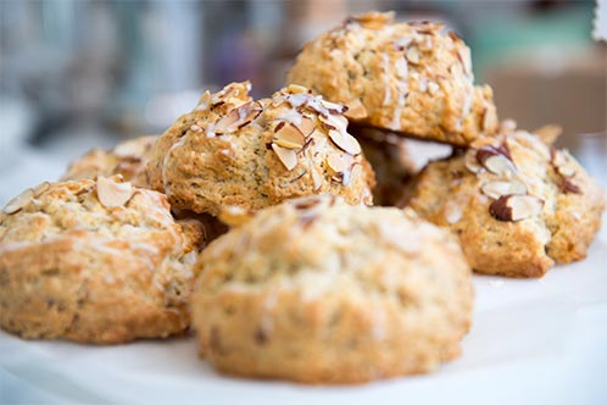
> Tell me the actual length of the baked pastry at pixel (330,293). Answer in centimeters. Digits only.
7.9
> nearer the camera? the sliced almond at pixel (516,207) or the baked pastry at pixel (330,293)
baked pastry
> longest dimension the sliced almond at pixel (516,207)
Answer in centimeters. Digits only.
2.0
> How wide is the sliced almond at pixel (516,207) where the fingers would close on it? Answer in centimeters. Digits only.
0.9
